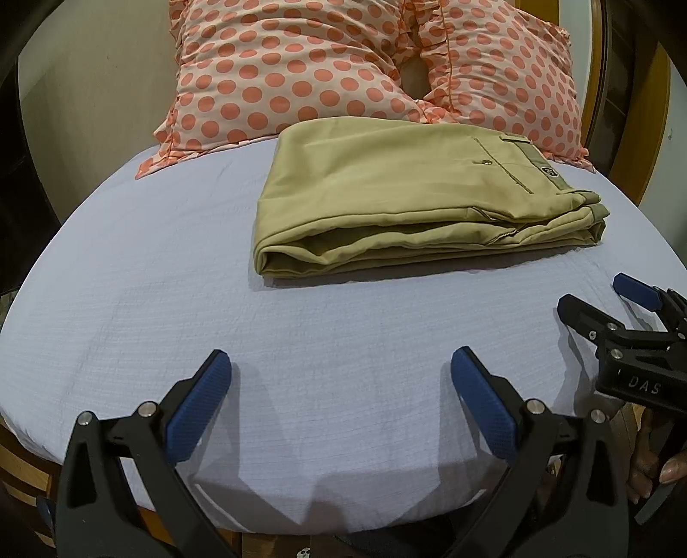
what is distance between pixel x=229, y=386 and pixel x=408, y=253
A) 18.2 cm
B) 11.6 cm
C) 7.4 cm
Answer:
B)
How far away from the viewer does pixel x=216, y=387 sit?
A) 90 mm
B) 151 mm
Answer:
A)
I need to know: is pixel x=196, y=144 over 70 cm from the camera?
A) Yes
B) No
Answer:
B)
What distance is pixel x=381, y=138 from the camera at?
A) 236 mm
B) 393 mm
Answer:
A)
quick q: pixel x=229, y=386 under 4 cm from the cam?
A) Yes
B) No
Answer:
B)
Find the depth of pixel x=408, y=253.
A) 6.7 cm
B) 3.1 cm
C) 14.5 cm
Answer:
C)
